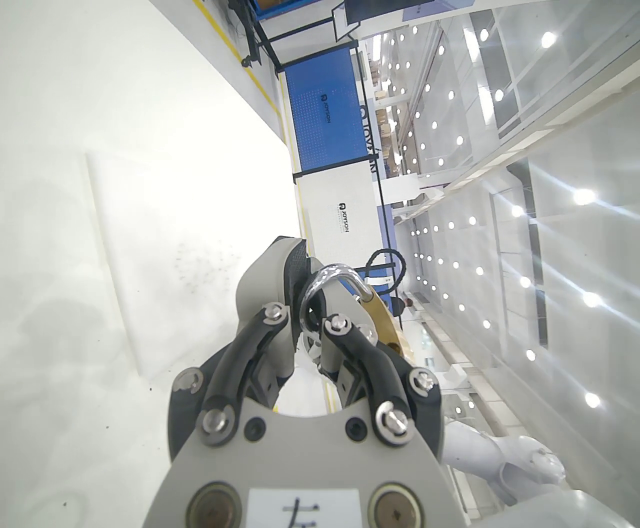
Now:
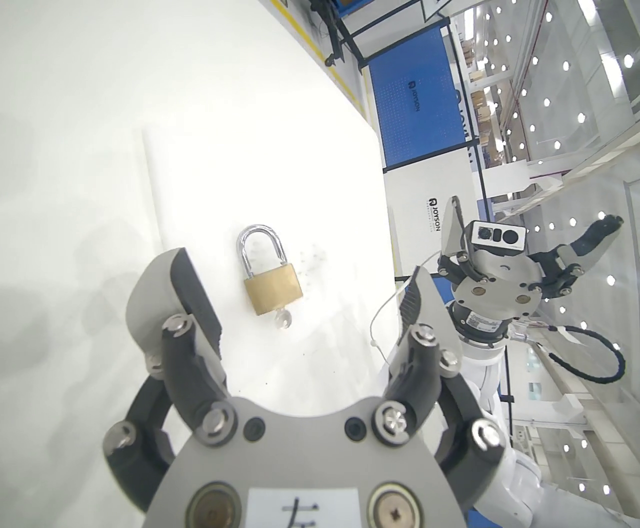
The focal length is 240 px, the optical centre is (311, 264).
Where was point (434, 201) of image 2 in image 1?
[343, 205]
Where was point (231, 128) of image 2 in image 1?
[157, 150]
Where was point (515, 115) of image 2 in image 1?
[410, 133]
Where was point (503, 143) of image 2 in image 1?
[400, 157]
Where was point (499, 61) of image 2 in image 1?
[399, 84]
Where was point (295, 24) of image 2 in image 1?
[211, 20]
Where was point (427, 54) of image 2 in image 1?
[338, 71]
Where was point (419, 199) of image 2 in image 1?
[330, 203]
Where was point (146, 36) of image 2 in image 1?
[86, 76]
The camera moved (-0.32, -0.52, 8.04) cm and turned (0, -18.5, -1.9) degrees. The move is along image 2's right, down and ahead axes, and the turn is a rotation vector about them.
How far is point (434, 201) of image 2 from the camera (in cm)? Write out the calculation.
Match in image 1: (343, 205)
Lens distortion: small
Without the rotation = (343, 205) rotated by (0, 18.5, 1.9) degrees = (431, 201)
Shift in x = 431 - 434 = -3 px, too small to triangulate
Depth: about 312.1 cm
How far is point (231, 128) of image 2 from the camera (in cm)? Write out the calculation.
Match in image 1: (157, 150)
Lens distortion: small
Without the rotation = (157, 150) rotated by (0, 18.5, 1.9) degrees = (253, 162)
Shift in y = 162 - 128 = 34 px
Pixels from centre = 162 - 264 = -102 px
Depth = (focal length * move down - pixels from centre * move ahead) / shift = (240 * (-0.52) - (-102) * 8.04) / 34 = (-124.8 - (-820.08)) / 34 = 695.28 / 34 = 20.4 cm
